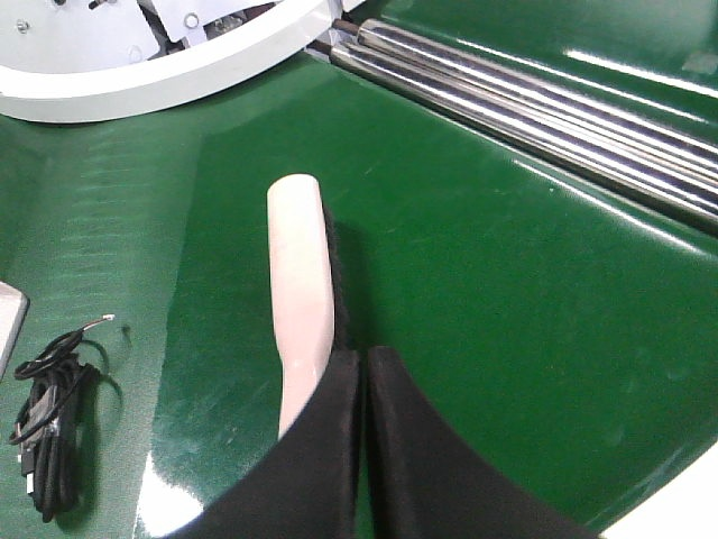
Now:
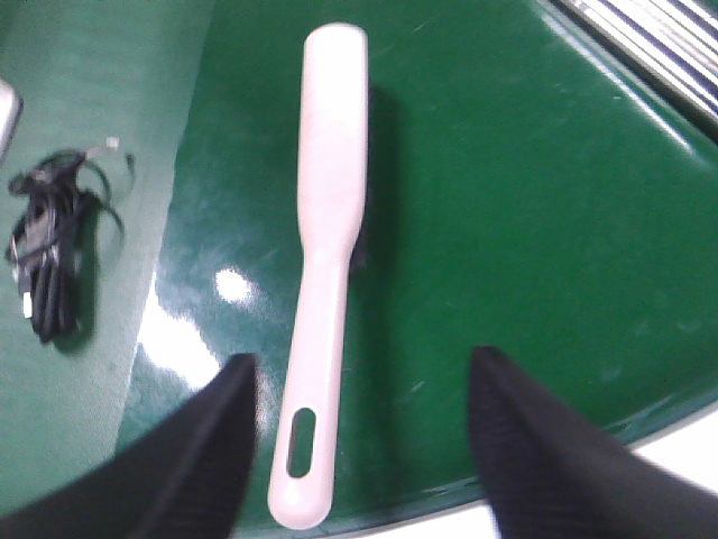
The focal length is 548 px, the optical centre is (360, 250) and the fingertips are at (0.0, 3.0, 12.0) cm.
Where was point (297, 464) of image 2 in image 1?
out of view
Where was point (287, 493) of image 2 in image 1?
out of view
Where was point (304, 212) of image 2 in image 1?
[280, 331]
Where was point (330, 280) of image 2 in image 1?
[309, 384]
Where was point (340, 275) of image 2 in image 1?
[318, 379]
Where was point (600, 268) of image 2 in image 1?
[576, 337]
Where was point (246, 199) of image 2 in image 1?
[233, 343]
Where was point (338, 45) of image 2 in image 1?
[293, 188]
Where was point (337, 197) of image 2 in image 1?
[308, 311]
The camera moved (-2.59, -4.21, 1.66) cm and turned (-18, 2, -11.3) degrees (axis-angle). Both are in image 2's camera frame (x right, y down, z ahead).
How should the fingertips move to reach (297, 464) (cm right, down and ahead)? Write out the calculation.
In image 1: out of view, so can't triangulate
Depth ≈ 22.9 cm
Right of the camera = (x − centre x) × depth / focal length = (297 − 360) × 22.9 / 548 = -2.6 cm
Down from the camera = (y − centre y) × depth / focal length = (464 − 250) × 22.9 / 548 = 8.9 cm
From the fingertips = (right, down, depth) − fingertips = (-2.6, 8.9, 22.9) − (0.0, 3.0, 12.0) = (-2.6, 5.9, 10.9) cm
Would the fingertips close on that exact spot? no
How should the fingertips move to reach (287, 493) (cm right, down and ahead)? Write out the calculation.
In image 1: out of view, so can't triangulate
Depth ≈ 21.6 cm
Right of the camera = (x − centre x) × depth / focal length = (287 − 360) × 21.6 / 548 = -2.9 cm
Down from the camera = (y − centre y) × depth / focal length = (493 − 250) × 21.6 / 548 = 9.6 cm
From the fingertips = (right, down, depth) − fingertips = (-2.9, 9.6, 21.6) − (0.0, 3.0, 12.0) = (-2.9, 6.6, 9.6) cm
Would the fingertips close on that exact spot? no
